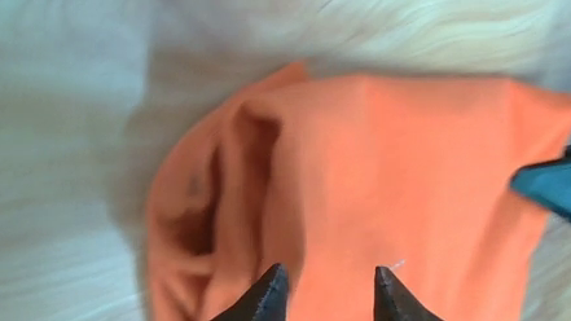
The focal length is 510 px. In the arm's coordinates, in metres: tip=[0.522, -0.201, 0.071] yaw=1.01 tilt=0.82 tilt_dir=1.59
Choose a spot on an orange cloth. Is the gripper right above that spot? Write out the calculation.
Orange cloth: at (337, 177)
Where the gripper would land: (279, 248)
Gap right in the picture ≈ 0.026 m
Gap up in the picture ≈ 0.019 m
Picture right, in the arm's axes = (cos(yaw), sin(yaw)) = (cos(1.01), sin(1.01)) = (0.532, 0.847)
Picture up, in the arm's axes = (-sin(yaw), cos(yaw)) = (-0.847, 0.532)
Move = gap right × picture right + gap up × picture up = 0.026 × (0.532, 0.847) + 0.019 × (-0.847, 0.532) = (-0.002, 0.032) m
Goal = tip + move = (0.522, -0.201) + (-0.002, 0.032) = (0.520, -0.169) m
Distance to move = √((-0.002)² + 0.032²) = 0.032 m
Lined up (within 0.02 m)? 0.032 ≥ 0.02, so no
